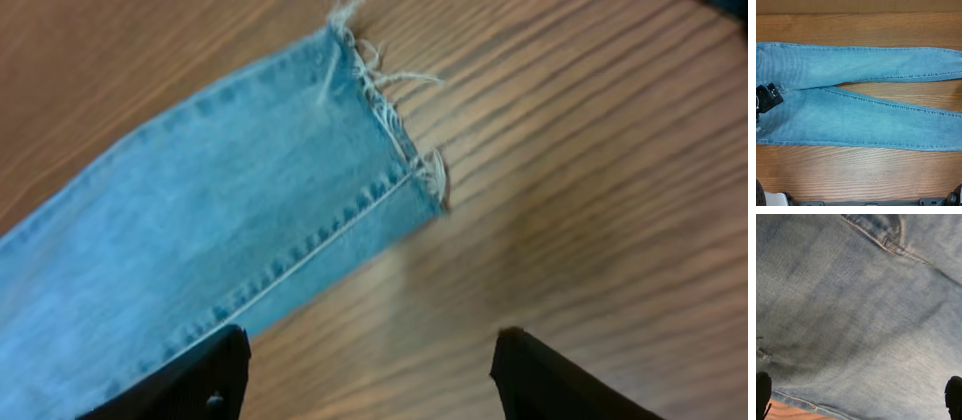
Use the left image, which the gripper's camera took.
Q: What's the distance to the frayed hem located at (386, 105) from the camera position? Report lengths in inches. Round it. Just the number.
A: 8
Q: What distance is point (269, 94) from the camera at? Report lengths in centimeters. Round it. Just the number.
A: 21
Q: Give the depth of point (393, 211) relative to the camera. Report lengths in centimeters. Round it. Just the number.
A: 20
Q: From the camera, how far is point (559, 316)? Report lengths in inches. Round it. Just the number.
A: 7
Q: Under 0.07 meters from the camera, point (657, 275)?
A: no
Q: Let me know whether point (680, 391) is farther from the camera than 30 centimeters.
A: no
